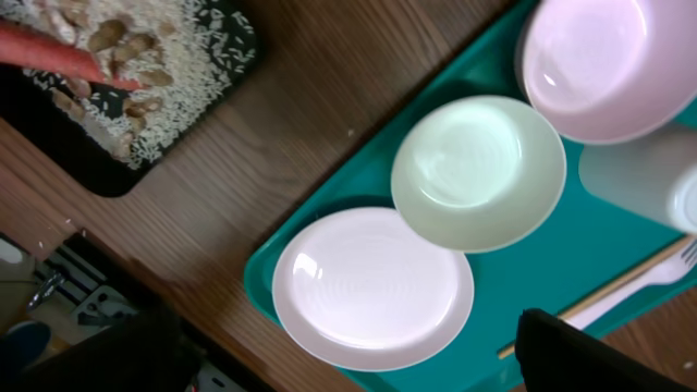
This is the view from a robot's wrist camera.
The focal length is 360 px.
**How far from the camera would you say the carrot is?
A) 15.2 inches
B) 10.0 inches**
B

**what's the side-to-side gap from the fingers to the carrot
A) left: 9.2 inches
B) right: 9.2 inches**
A

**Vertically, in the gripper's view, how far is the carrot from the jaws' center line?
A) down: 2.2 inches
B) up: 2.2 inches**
B

